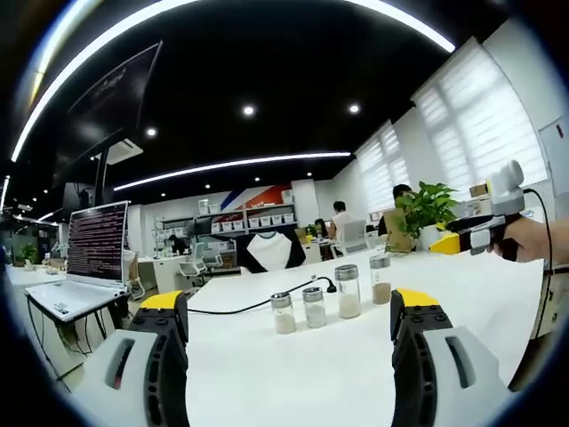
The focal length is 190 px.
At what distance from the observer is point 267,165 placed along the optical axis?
4.608m

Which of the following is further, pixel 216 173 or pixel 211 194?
pixel 211 194

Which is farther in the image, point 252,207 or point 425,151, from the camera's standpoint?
point 252,207

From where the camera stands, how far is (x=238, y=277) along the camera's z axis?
101.8 cm

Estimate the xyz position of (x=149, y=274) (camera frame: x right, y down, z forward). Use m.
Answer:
(-2.642, 1.184, 2.604)

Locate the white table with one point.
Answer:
(293, 378)

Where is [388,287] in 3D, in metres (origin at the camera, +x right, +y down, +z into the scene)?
(0.247, 0.194, 0.399)

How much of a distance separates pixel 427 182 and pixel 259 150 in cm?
327.3

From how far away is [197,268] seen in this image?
282.0 cm

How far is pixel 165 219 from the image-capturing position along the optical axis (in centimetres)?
480.2

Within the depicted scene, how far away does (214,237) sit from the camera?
468.1cm

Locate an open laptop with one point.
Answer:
(89, 258)

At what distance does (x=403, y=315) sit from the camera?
76 millimetres

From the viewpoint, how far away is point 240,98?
225.1 cm

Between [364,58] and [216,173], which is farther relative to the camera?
[216,173]

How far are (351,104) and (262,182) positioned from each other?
3.565m

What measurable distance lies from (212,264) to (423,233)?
12.519 feet

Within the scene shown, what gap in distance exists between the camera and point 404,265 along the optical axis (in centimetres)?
66.2

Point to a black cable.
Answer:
(258, 305)

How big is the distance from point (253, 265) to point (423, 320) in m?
1.160
